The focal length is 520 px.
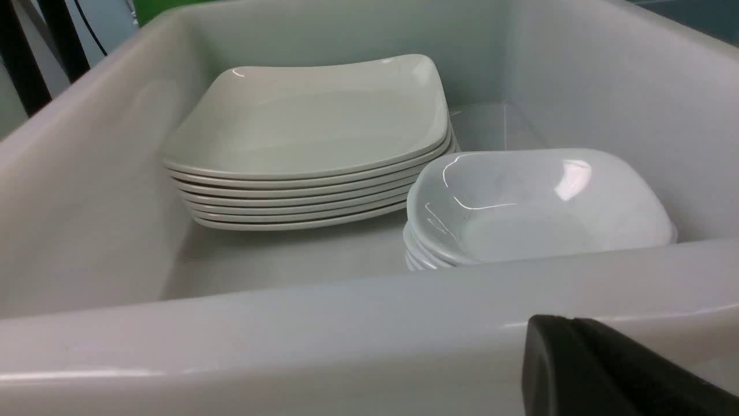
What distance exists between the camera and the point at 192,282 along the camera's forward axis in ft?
1.308

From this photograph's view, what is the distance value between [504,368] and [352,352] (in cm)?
4.2

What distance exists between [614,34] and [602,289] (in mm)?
295

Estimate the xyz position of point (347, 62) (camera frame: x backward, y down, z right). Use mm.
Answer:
(-590, -172, -28)

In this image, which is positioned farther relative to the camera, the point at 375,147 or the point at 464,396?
the point at 375,147

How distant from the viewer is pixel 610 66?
38.5 cm

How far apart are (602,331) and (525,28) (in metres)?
0.507

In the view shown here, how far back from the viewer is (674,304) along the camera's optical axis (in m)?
0.143

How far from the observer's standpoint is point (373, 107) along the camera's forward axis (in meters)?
0.512

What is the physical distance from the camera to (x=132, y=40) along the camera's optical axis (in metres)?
0.458

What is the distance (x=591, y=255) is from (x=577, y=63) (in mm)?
325

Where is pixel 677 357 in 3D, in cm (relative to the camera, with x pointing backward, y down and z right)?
(-14.5, 4.0, 8.4)

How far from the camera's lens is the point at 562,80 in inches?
18.39

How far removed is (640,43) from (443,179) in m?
0.172

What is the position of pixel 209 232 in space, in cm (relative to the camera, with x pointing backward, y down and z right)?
(-45.2, 1.6, -14.1)

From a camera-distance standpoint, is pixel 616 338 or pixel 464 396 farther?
pixel 464 396

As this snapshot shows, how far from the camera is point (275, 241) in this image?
432 mm

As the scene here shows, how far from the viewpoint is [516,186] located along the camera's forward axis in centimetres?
31.2

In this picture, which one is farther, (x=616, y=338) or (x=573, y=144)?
(x=573, y=144)

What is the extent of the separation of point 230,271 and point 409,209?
190mm

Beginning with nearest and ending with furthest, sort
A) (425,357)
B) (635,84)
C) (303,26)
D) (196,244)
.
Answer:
(425,357) < (635,84) < (196,244) < (303,26)

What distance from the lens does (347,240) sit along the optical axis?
423 mm

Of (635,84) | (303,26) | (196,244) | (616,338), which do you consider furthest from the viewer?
(303,26)
